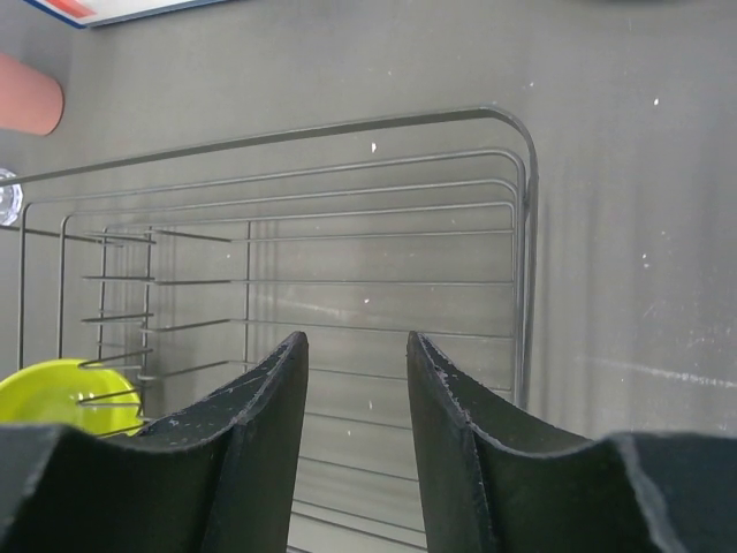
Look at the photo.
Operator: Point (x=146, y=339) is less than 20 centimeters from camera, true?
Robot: nope
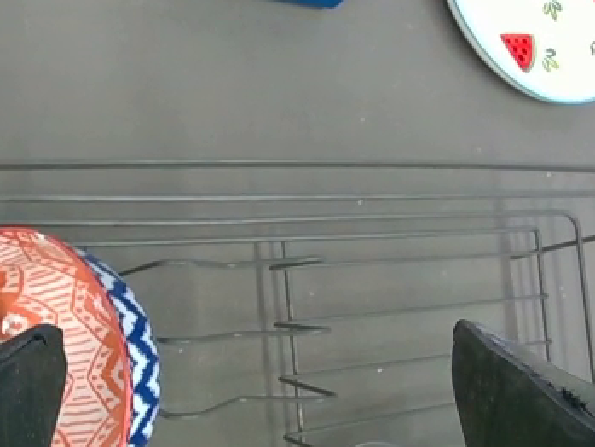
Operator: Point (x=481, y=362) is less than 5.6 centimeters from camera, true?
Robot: nope
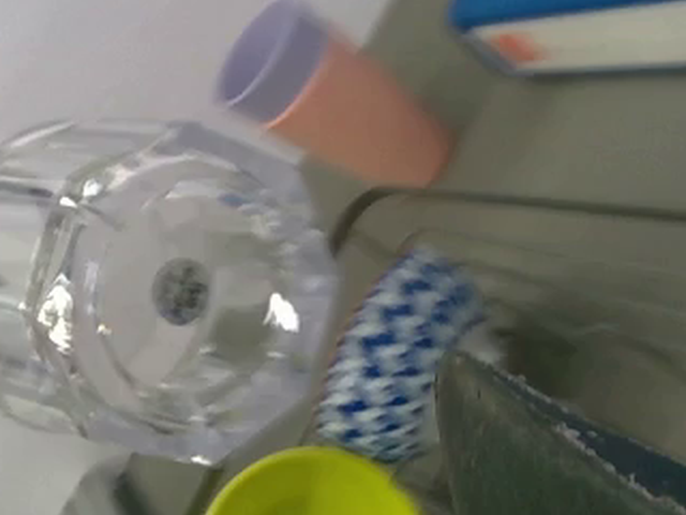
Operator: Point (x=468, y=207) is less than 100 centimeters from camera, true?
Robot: yep
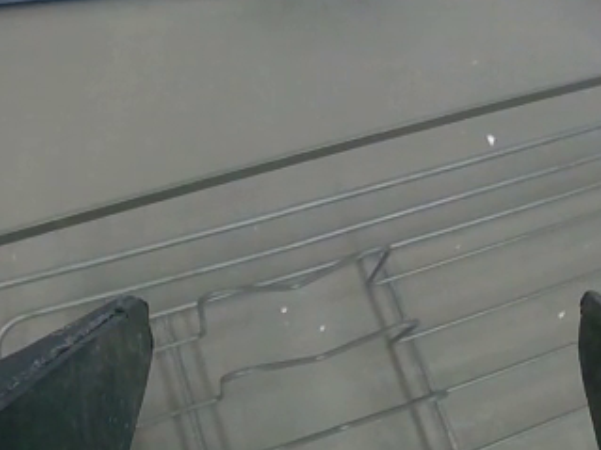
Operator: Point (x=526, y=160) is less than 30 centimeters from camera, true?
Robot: nope
